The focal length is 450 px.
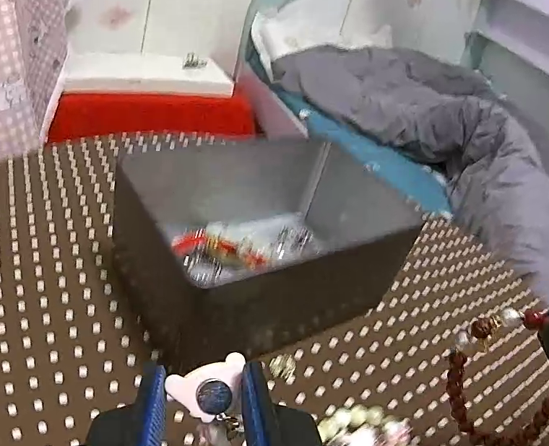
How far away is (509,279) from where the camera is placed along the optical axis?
13.69 inches

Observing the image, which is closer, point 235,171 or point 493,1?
point 235,171

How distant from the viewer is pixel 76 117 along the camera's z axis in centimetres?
123.6

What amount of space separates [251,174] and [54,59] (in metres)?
1.157

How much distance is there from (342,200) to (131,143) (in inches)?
7.29

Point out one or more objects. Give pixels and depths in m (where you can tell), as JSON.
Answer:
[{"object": "open grey box", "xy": [274, 296], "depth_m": 0.181}, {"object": "grey quilt", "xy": [454, 123], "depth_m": 1.099}, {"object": "small gold charm", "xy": [282, 369], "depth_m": 0.211}, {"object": "blue stone", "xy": [210, 393], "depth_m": 0.111}, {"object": "pale green bead bracelet", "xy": [375, 440]}]

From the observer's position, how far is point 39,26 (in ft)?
3.235

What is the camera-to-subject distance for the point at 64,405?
0.164 metres

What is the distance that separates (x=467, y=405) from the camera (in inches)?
8.87

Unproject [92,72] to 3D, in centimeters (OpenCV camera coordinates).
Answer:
(-55.6, -49.0, 127.4)

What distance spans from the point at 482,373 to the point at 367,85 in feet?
4.028

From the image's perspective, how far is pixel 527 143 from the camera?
36.33 inches

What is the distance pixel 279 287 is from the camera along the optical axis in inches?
7.03

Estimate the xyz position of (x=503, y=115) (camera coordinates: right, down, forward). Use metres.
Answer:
(0.568, -0.271, 0.972)

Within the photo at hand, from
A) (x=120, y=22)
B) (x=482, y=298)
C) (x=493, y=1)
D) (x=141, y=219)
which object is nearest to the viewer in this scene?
(x=141, y=219)

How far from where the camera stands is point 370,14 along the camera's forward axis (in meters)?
1.722

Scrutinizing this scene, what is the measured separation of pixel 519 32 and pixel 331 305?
2.067 meters

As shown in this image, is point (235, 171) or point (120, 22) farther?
point (120, 22)
